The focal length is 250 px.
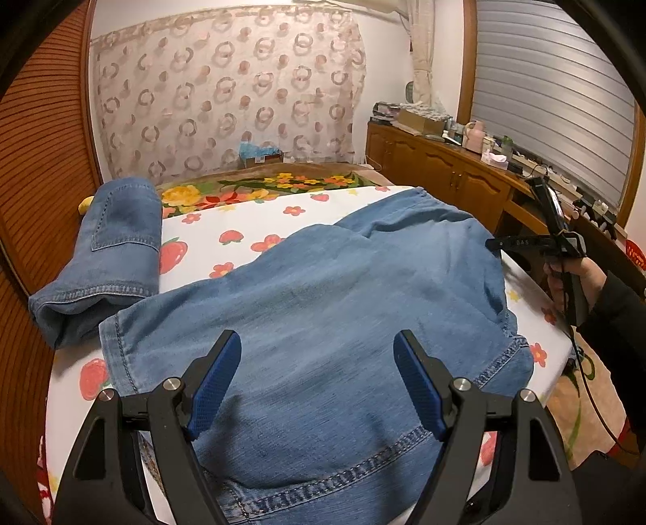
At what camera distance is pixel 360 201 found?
0.420 metres

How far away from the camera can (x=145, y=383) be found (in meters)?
0.120

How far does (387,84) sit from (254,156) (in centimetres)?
138.7

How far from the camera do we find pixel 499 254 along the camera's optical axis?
0.307 meters

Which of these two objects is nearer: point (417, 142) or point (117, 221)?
point (117, 221)

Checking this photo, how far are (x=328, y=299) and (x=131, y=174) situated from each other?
214.9 cm

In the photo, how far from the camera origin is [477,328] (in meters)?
0.191

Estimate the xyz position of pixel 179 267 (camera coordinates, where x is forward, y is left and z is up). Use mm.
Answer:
(272, 169, 4)

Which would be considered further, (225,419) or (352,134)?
(352,134)

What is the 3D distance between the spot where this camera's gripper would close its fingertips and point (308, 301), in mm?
80

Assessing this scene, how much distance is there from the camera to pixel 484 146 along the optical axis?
119.2 centimetres

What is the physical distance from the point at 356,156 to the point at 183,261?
7.082 ft

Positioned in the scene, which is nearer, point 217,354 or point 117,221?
point 217,354

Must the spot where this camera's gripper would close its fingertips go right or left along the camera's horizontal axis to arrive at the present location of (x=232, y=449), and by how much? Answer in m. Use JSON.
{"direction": "left", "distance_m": 0.046}

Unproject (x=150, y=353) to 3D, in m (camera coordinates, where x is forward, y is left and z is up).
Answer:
(0.141, 0.119, -0.058)

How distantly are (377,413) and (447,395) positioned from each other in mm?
85

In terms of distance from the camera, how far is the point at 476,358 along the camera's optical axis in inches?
6.58

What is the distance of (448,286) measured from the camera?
246 mm

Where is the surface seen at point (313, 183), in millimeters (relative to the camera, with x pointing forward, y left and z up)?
(1174, 20, 434)

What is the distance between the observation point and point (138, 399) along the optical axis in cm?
6.2

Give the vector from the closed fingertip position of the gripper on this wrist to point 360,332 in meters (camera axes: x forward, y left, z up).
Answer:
(0.059, -0.034, -0.013)

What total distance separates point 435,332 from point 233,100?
2003mm

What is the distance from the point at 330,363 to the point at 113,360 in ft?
0.517

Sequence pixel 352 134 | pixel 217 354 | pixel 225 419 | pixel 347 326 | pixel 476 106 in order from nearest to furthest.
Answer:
pixel 217 354 → pixel 225 419 → pixel 347 326 → pixel 476 106 → pixel 352 134

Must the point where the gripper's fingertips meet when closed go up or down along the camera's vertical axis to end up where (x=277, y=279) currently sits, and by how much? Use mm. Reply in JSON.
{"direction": "up", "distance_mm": 27}

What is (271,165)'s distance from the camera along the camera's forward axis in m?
1.339

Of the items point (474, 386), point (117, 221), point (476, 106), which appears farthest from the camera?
point (476, 106)
